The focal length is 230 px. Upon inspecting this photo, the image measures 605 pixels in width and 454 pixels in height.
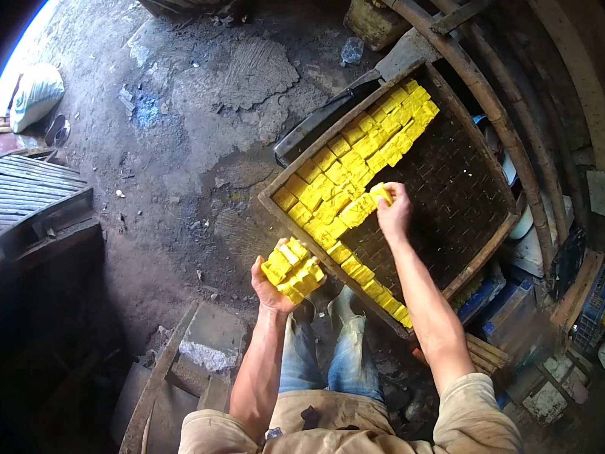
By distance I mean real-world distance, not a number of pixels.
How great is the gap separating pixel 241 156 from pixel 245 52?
50.5 cm

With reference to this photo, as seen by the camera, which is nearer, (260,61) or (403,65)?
(403,65)

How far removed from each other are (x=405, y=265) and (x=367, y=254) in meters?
0.175

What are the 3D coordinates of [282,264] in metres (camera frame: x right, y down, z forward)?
(-0.036, 0.066, 0.407)

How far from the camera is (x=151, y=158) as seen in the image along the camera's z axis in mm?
923

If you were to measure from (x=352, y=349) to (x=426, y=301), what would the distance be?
40.5 cm

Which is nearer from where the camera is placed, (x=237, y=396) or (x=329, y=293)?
(x=237, y=396)

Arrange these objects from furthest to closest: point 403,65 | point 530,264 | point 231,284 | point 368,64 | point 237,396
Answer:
1. point 231,284
2. point 368,64
3. point 530,264
4. point 403,65
5. point 237,396

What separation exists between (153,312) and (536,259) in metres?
1.906

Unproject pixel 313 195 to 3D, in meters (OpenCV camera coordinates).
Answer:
(0.025, -0.073, 0.531)

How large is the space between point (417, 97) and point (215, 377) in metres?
1.147

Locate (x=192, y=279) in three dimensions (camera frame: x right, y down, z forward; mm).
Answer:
(-567, 261, 1075)

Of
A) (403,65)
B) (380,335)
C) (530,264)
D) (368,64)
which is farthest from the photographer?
(380,335)

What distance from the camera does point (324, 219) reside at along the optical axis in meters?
0.542

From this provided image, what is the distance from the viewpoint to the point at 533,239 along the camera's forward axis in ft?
2.216

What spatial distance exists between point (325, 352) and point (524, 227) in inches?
50.90

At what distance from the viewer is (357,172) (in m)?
0.510

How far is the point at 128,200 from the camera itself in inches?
36.76

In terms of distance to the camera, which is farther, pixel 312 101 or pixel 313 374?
pixel 312 101

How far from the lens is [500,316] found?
806mm

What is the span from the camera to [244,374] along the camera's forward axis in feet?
1.131

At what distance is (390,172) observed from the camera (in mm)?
526

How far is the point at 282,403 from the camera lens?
1.389ft
